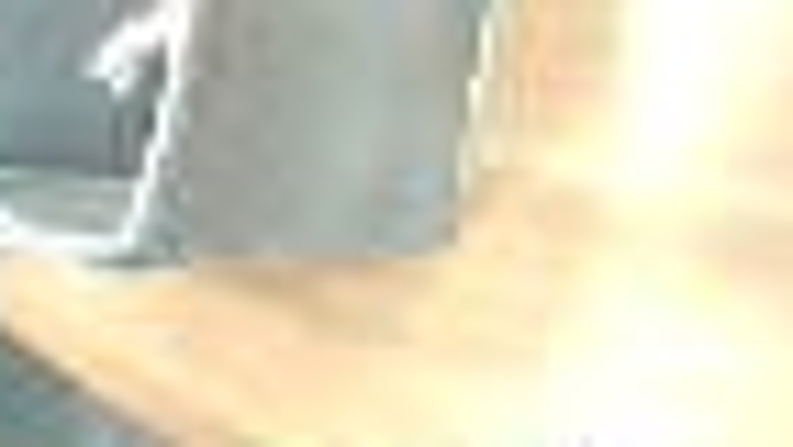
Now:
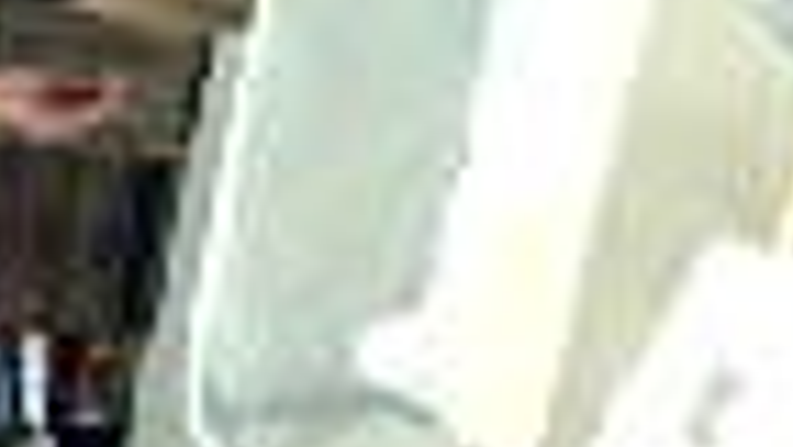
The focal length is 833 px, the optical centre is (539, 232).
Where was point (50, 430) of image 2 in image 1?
out of view
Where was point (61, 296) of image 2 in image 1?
out of view
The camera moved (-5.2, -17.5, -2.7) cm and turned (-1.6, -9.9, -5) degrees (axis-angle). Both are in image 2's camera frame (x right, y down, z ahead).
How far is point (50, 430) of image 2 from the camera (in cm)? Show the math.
In image 1: out of view, so can't triangulate
Estimated depth: about 246.7 cm
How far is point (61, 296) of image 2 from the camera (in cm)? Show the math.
In image 1: out of view, so can't triangulate
Estimated depth: about 226.8 cm
